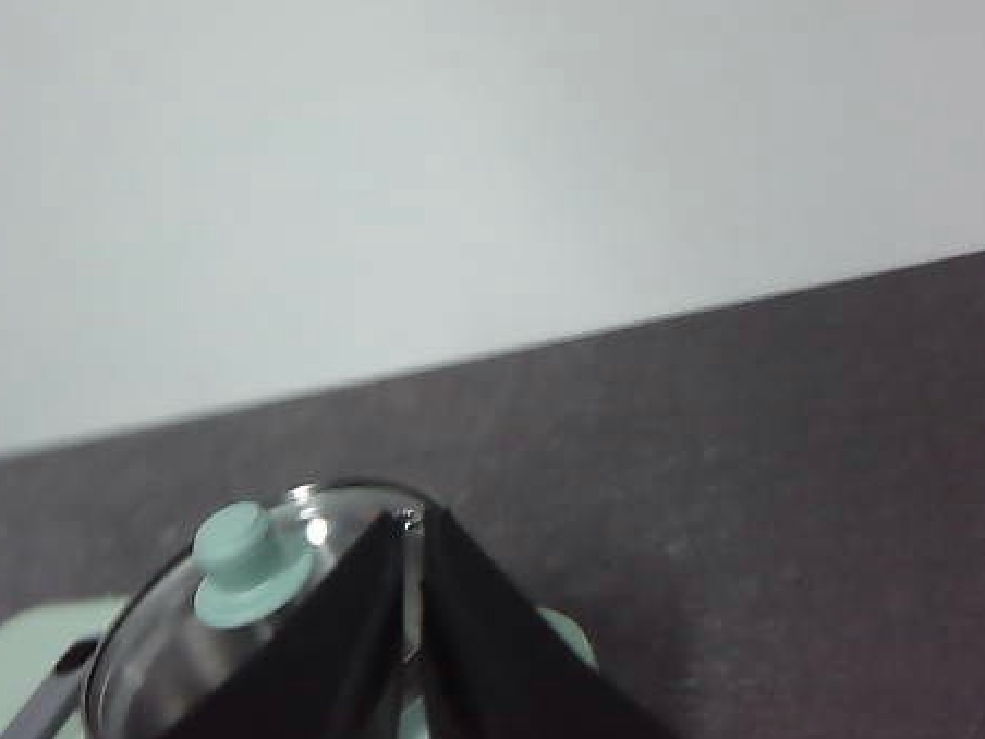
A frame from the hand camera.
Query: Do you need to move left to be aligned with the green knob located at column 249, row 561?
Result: Yes
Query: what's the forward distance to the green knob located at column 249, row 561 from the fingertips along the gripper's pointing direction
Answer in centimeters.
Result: Roughly 19.7 cm
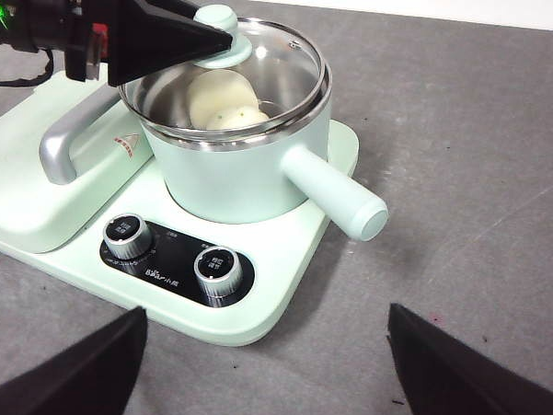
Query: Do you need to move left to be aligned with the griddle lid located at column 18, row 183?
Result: Yes
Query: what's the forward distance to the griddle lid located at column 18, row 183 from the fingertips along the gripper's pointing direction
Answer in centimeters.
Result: Roughly 23.7 cm
